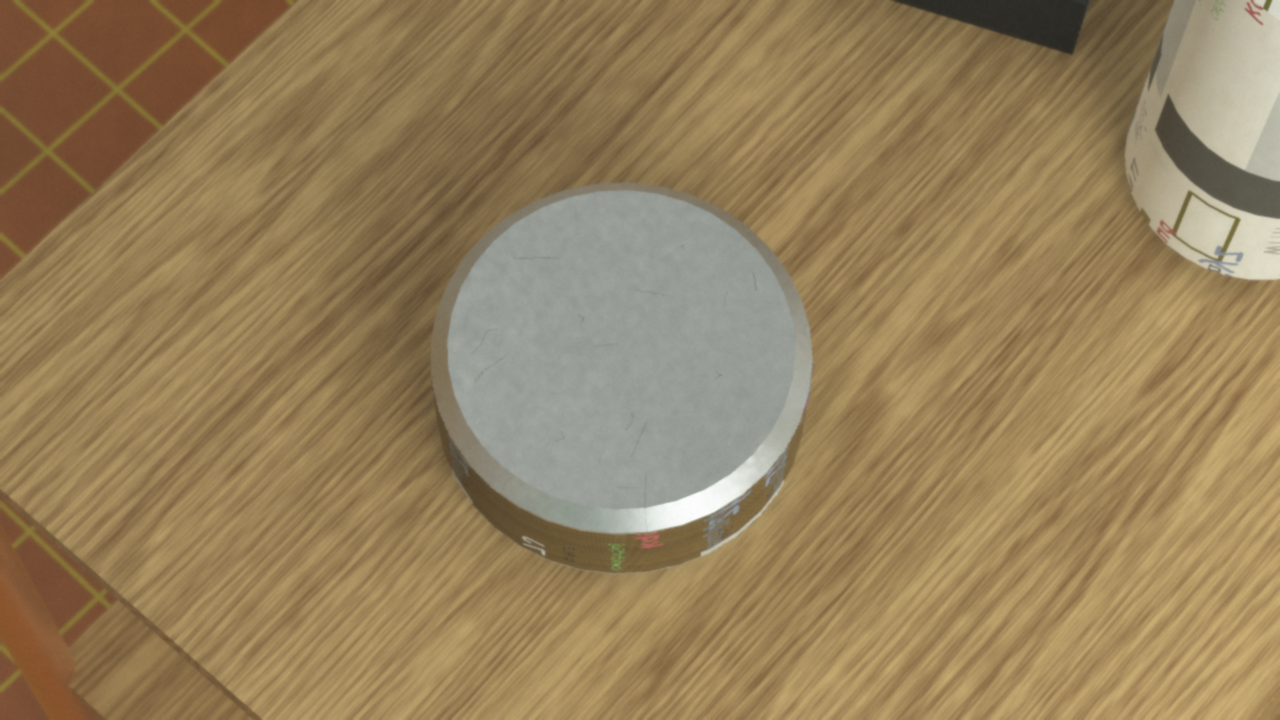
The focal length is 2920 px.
depth at the point at (1094, 292): 691 millimeters
depth at the can at (621, 377): 643 millimeters
depth at the point at (32, 238): 1183 millimeters
